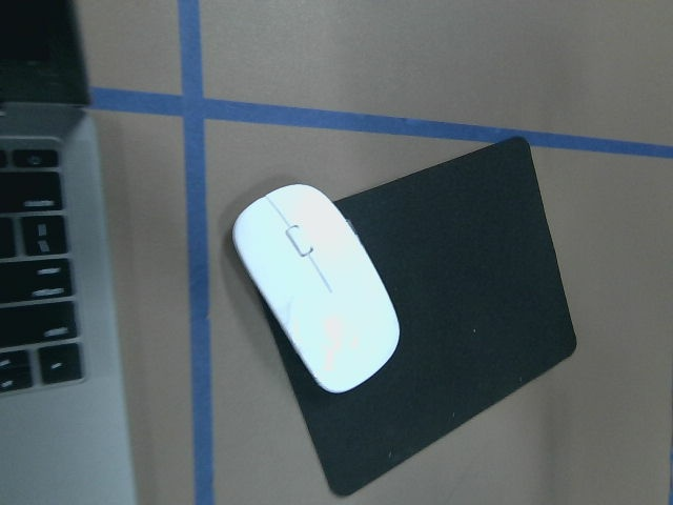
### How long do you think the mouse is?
11.1 centimeters.

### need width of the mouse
5.8 centimeters.

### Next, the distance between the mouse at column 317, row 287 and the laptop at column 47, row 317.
12.0 centimeters.

